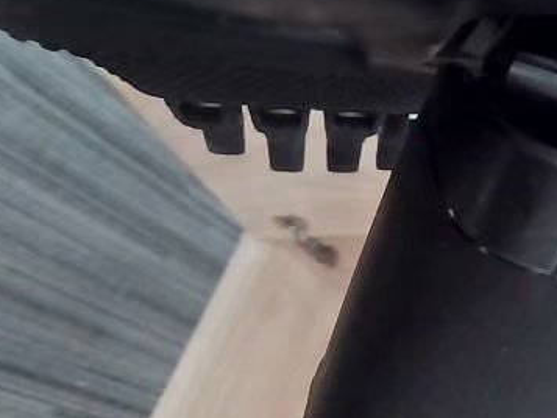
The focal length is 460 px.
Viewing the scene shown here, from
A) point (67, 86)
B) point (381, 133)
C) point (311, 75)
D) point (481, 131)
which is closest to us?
point (481, 131)

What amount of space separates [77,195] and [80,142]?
67 mm

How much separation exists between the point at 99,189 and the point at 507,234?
663 mm

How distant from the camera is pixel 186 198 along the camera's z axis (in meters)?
0.718

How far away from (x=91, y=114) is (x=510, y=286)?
26.79 inches

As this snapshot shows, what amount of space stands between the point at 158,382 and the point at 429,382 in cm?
68.9

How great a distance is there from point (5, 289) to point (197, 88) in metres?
0.597

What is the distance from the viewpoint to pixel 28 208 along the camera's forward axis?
607 millimetres

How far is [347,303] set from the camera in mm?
57

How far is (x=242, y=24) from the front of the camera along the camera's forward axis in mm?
48

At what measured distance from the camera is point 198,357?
0.674m

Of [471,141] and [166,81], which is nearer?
[471,141]

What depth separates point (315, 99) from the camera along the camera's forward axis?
0.086 meters

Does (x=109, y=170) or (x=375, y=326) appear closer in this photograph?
(x=375, y=326)

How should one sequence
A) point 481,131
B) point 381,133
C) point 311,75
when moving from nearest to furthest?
point 481,131 → point 311,75 → point 381,133

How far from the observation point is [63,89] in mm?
643

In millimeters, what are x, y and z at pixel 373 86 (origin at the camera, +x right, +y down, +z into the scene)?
(16, -20, 78)

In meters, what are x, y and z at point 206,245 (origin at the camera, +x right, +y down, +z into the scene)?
(-0.107, 0.057, 0.730)

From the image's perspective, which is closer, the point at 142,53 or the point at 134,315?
the point at 142,53

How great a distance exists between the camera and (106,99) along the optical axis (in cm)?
67.1

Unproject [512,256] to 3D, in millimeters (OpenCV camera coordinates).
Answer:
(21, 4, 40)

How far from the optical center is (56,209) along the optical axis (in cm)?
62.4

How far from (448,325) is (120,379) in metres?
0.675
